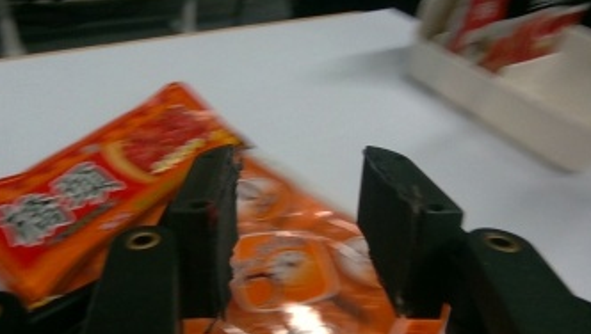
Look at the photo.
- How much distance separates the camera from the point at (x=444, y=86), in centimeters? Digits only.
= 44.1
- Camera-to-point at (x=173, y=160) range, in centimeters? Digits only.
= 26.6
- Who's farther from the camera here, the point at (x=164, y=205) or the point at (x=511, y=143)?
= point at (x=511, y=143)
- Find the distance between the point at (x=328, y=128) and the camera. Give it in centimeters. Digits only.
= 35.9
- Compute the depth of the point at (x=584, y=162) in camera coordinates. Give it in centimeters. Digits only.
= 37.4
